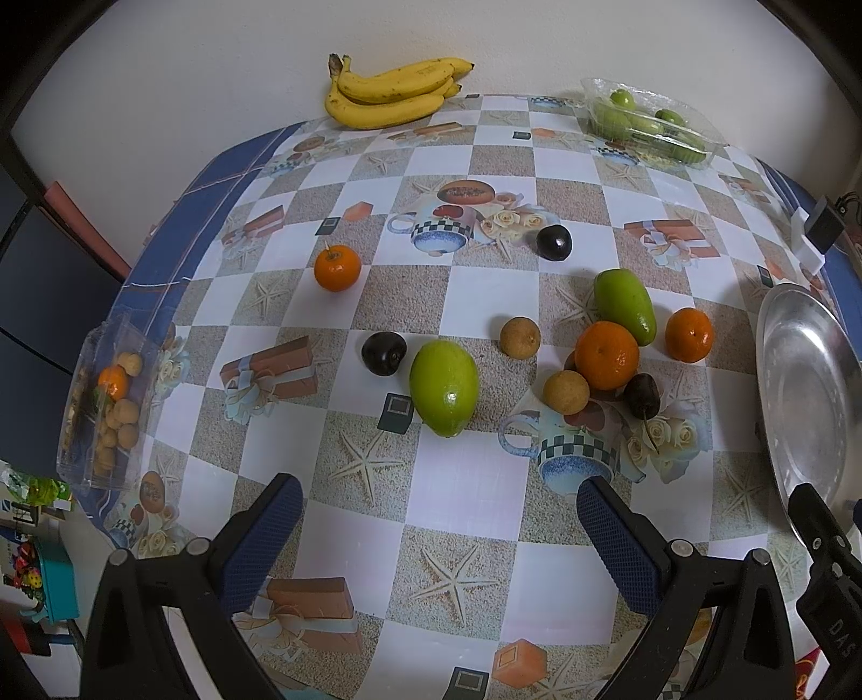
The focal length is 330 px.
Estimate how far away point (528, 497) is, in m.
0.17
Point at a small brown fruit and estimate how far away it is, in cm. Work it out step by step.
Location: (519, 336)
Edge pixels: (520, 316), (520, 359)
Size in the image = 359 - 316 = 43 px
Actual size ~ 2.6 cm
Distance = focal length * actual size / size in the image = 330 * 2.6 / 43 = 20.0 cm
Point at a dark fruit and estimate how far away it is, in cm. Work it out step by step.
Location: (384, 348)
Edge pixels: (372, 371), (393, 332)
Size in the image = sqrt((393 - 372)**2 + (371 - 332)**2) = 44 px
Actual size ~ 2.8 cm
Distance = focal length * actual size / size in the image = 330 * 2.8 / 44 = 21.0 cm
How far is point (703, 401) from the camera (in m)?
0.17
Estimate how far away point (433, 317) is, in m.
0.23
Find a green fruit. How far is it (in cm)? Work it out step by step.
Location: (444, 375)
Edge pixels: (444, 340), (444, 436)
Size in the image = 436 - 340 = 96 px
Actual size ~ 5.3 cm
Distance = focal length * actual size / size in the image = 330 * 5.3 / 96 = 18.2 cm
